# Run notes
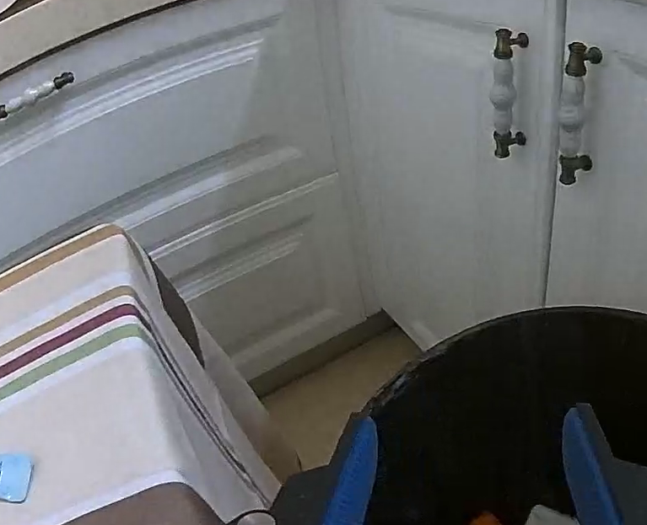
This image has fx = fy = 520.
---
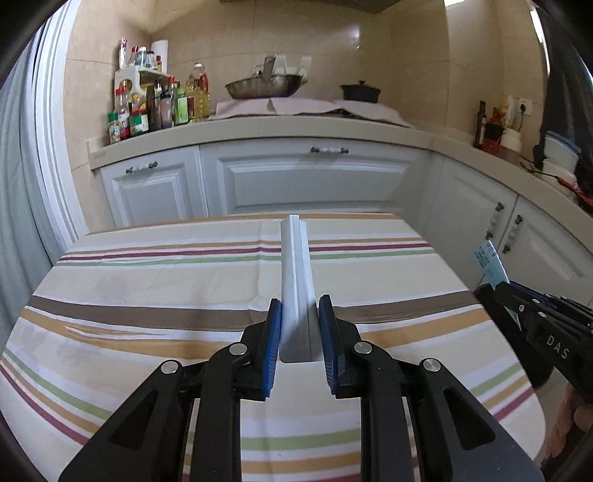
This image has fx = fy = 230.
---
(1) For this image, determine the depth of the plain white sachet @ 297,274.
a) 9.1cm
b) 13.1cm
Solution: b
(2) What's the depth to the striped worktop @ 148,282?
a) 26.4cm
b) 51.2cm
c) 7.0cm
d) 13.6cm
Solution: a
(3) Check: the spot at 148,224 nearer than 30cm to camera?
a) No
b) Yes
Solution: a
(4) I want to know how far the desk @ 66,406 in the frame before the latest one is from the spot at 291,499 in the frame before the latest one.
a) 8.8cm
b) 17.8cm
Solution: b
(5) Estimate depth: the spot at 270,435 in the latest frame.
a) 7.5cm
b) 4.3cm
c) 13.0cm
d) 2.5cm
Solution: c
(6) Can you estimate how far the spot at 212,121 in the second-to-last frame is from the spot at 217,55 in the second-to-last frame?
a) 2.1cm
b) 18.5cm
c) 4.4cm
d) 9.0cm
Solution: d
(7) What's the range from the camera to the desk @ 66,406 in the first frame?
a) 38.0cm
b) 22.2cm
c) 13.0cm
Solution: b
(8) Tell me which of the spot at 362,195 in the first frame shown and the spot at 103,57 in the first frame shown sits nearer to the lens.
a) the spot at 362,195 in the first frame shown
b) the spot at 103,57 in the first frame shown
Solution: b
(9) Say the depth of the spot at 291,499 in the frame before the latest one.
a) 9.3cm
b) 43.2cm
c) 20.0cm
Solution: a
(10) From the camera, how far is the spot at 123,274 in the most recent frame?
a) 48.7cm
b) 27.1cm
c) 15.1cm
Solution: b
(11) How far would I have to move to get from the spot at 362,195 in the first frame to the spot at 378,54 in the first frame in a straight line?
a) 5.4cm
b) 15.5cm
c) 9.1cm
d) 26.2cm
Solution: d
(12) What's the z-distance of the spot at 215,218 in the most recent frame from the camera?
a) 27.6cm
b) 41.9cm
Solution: b
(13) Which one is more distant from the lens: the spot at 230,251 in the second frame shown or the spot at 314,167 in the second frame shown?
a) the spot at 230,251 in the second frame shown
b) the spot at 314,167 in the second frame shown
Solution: b
